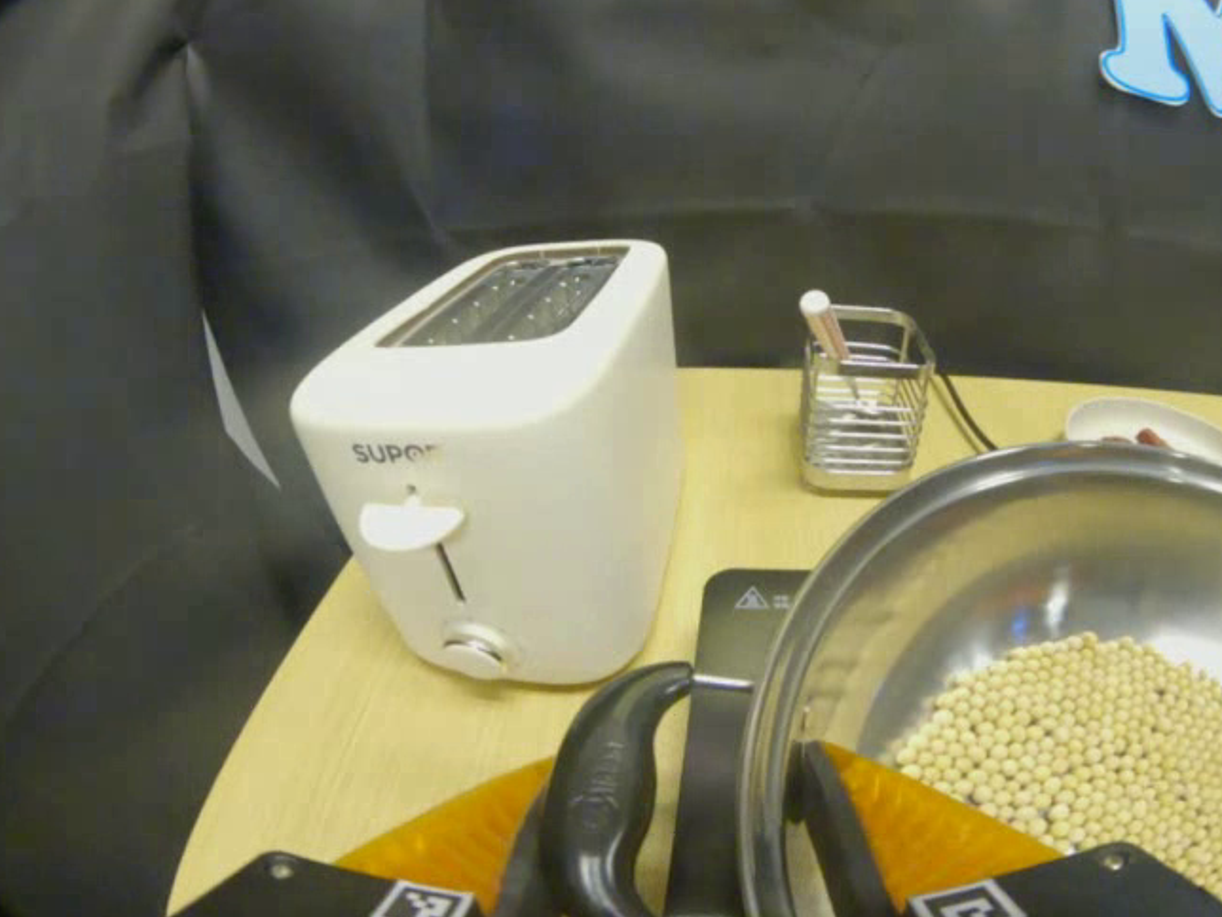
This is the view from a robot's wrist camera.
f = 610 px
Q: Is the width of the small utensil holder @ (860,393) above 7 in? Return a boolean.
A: False
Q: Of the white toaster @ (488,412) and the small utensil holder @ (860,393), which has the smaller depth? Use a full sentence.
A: Of the white toaster @ (488,412) and the small utensil holder @ (860,393), the shallower in depth is the white toaster.
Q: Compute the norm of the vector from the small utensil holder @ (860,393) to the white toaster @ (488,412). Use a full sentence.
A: Between the small utensil holder @ (860,393) and the white toaster @ (488,412), the distance is 10.5 in.
